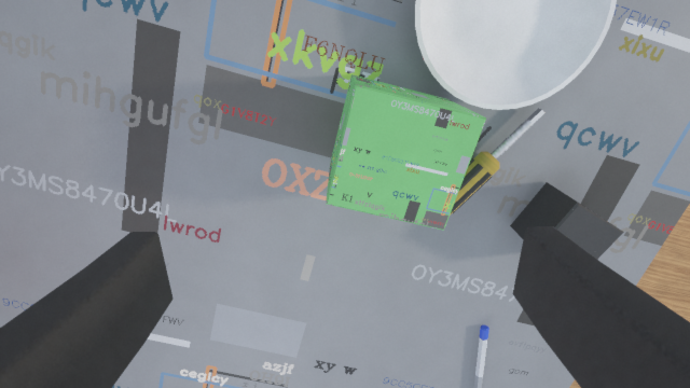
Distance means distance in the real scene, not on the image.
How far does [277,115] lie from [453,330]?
233 millimetres

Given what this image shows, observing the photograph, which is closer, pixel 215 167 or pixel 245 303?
pixel 215 167

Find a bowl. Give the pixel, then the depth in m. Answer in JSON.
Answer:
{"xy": [509, 46], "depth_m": 0.243}

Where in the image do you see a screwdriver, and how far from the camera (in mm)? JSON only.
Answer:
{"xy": [488, 163], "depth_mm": 257}

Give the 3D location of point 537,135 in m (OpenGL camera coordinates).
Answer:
(0.137, 0.042, -0.268)

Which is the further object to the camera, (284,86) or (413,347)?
(413,347)

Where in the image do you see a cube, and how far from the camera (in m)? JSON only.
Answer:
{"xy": [567, 220], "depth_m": 0.246}

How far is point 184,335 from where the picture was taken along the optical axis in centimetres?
32.9

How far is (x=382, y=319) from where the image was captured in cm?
32.5

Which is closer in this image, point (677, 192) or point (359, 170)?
point (359, 170)

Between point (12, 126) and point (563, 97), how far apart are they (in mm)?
382

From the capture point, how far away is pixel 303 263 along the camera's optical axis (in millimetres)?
304

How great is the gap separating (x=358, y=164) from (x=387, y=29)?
0.104m

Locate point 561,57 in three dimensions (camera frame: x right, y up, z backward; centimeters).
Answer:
(13.6, 8.6, -23.8)

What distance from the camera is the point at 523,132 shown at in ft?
0.835

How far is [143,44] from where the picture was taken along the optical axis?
0.802 ft

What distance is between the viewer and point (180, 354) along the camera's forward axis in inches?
13.26

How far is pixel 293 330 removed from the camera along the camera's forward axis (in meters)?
0.328

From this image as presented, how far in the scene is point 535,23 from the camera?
23.8 centimetres

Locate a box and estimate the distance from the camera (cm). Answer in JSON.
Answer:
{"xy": [401, 153], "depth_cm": 19.3}

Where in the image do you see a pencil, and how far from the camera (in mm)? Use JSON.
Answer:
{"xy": [481, 356], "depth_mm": 331}

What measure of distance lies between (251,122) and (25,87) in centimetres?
15.2
